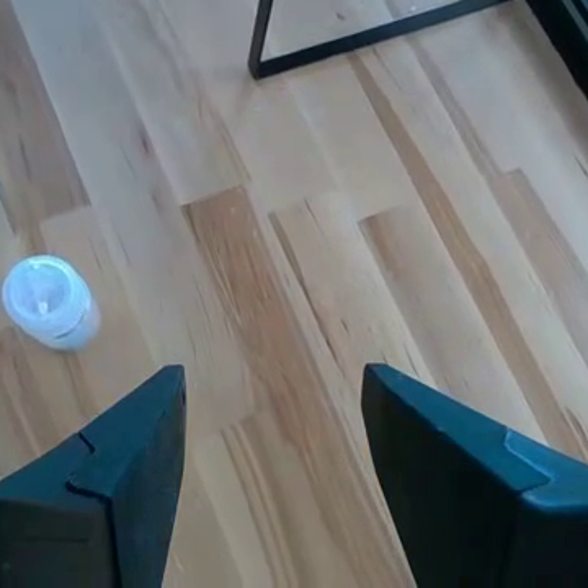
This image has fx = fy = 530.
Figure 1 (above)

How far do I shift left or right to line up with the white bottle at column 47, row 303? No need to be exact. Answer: 9 cm to the left
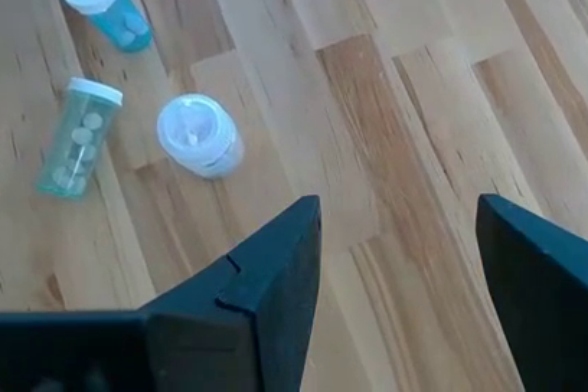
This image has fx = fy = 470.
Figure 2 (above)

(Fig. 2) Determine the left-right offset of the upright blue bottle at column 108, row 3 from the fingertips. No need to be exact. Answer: 13 cm to the left
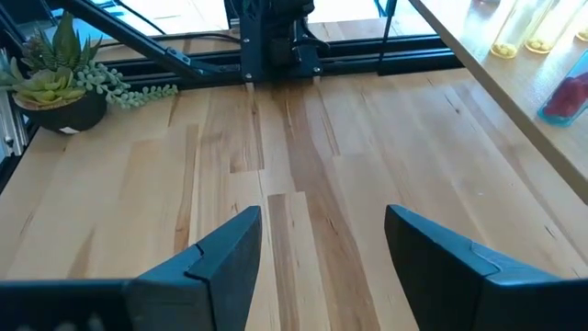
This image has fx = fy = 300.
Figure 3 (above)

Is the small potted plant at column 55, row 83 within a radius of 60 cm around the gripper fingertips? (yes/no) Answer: yes
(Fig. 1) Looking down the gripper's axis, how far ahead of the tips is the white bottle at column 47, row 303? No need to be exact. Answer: ~10 cm
